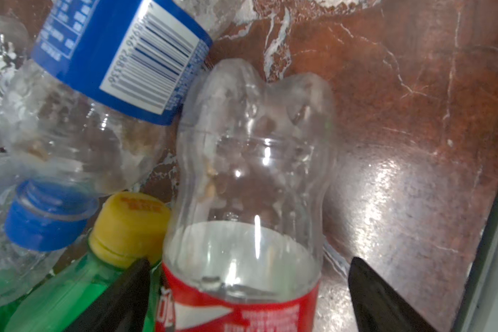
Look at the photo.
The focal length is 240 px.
- Is it untrue that the red label at pixel (239, 323) is not right of the yellow cap at pixel (130, 228)?
- Yes.
- Working up from the photo's lower edge, would the yellow cap at pixel (130, 228) be met later than the red label at pixel (239, 323)?
- Yes.
- Counting sideways only, which of the red label at pixel (239, 323) or the yellow cap at pixel (130, 228) sits farther from the right side of the frame?
- The yellow cap.
- Scrolling through this picture from its lower end, which of the yellow cap at pixel (130, 228) or the red label at pixel (239, 323) do you come across first?
- The red label.
